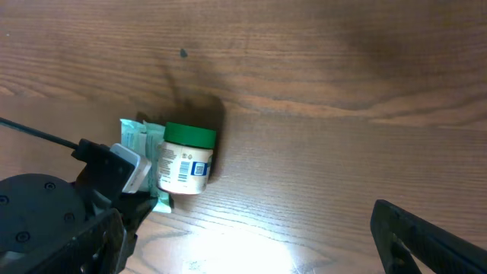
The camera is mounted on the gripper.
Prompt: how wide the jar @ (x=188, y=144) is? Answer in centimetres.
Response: approx. 6.2 cm

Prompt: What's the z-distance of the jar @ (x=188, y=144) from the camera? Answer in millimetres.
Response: approx. 295 mm

